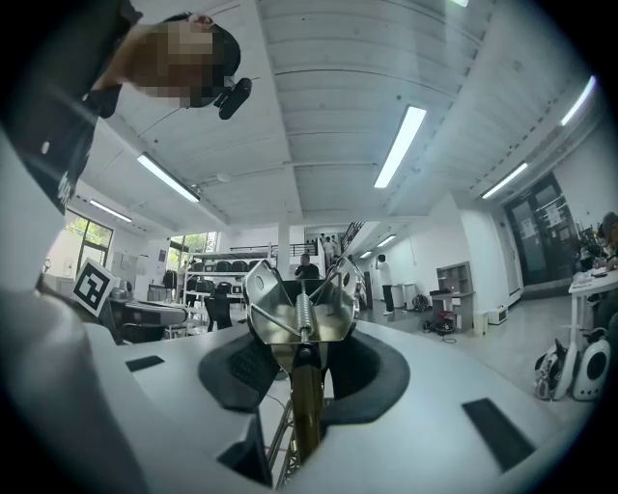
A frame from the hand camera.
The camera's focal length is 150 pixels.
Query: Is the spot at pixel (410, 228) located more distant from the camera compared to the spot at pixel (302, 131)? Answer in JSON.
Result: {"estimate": true}
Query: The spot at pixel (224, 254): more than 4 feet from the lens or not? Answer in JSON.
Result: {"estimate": true}
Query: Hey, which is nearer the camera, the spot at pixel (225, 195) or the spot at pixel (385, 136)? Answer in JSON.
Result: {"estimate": "spot at pixel (385, 136)"}
